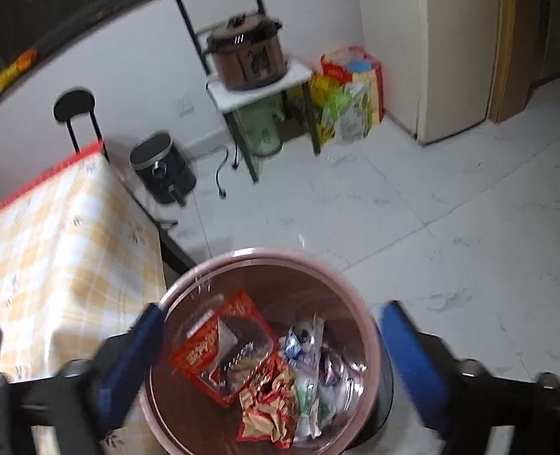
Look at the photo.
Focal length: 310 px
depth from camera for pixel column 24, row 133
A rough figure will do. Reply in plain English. Pixel column 24, row 133 lies at roughly 1116 mm from the camera.
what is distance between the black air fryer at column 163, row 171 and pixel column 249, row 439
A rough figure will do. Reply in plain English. Going straight from the black air fryer at column 163, row 171 to pixel column 249, row 439 covers 1232 mm.
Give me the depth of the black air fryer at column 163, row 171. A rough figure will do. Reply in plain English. The black air fryer at column 163, row 171 sits 1342 mm from the camera.
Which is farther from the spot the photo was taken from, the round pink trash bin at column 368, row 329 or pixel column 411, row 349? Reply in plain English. From the camera's viewpoint, the farther of the round pink trash bin at column 368, row 329 and pixel column 411, row 349 is the round pink trash bin at column 368, row 329.
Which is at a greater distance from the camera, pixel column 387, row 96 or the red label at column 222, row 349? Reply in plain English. Comparing the red label at column 222, row 349 and pixel column 387, row 96, the more distant object is pixel column 387, row 96.
